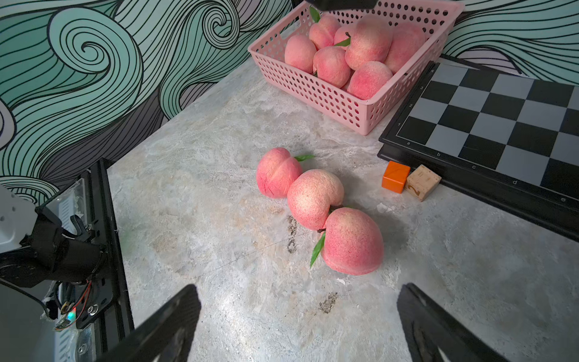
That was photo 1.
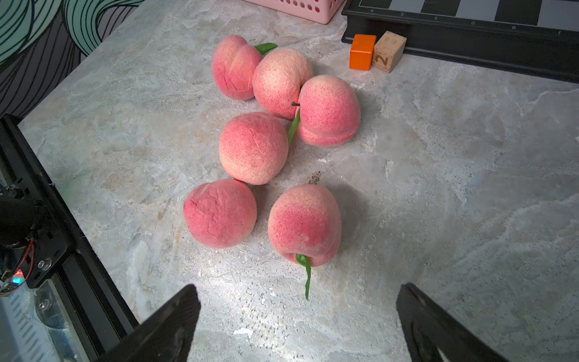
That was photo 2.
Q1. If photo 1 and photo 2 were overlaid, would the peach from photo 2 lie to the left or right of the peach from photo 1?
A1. Left

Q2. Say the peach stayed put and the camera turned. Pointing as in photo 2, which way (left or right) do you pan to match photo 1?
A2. Left

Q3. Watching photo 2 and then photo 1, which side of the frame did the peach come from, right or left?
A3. Left

